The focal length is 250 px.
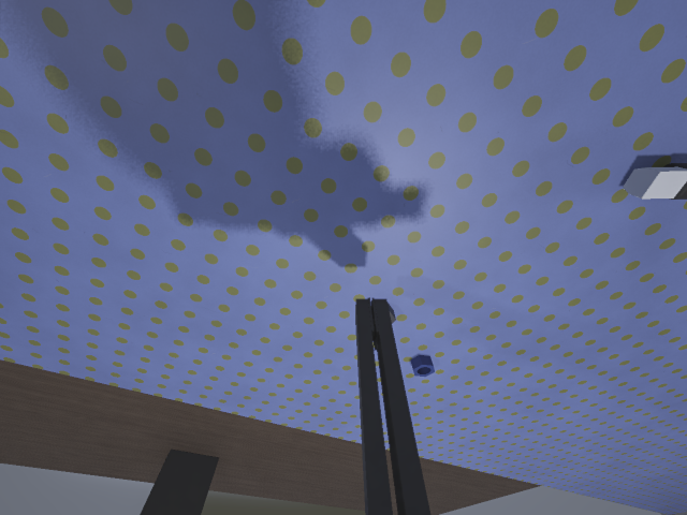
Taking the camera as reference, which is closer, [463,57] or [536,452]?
[463,57]

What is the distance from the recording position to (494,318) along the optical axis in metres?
0.207

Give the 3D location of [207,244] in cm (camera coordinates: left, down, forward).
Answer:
(8.9, -0.9, 16.2)

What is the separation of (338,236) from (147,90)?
118mm

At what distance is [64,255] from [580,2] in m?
0.308

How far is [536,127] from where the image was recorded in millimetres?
125

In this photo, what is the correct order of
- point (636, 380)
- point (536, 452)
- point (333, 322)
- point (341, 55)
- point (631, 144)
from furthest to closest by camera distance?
point (536, 452), point (636, 380), point (333, 322), point (631, 144), point (341, 55)

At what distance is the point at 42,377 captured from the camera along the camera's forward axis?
1.657 meters

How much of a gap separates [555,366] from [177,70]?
37.5 cm

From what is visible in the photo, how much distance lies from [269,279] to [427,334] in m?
0.143

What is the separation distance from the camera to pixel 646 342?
22.9cm

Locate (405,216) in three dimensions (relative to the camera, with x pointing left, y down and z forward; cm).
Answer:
(-3.8, -2.6, 15.2)

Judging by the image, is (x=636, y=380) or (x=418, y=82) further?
(x=636, y=380)

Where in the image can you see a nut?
[420, 363]

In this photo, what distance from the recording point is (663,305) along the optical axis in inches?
7.90

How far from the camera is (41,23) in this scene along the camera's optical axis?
10.1 centimetres

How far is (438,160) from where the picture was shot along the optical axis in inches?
5.26

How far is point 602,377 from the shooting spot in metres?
0.262
